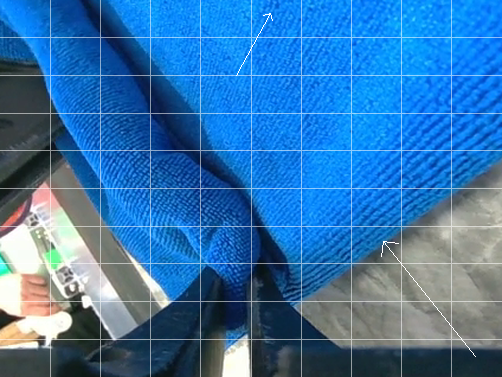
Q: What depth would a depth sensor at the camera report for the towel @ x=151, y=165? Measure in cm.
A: Depth: 13.0 centimetres.
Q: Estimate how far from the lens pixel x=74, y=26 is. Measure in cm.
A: 14.4 centimetres or so.
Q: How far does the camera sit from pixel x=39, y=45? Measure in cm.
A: It's 14.3 centimetres away.
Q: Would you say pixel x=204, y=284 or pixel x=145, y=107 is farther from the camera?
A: Probably pixel x=145, y=107.
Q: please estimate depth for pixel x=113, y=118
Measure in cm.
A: Roughly 13.4 centimetres from the viewpoint.
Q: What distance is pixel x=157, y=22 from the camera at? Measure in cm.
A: 12.8 centimetres.
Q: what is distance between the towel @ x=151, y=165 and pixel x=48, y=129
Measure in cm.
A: approx 5.1 centimetres
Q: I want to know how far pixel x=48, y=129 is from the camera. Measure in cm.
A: I'd say 15.8 centimetres.
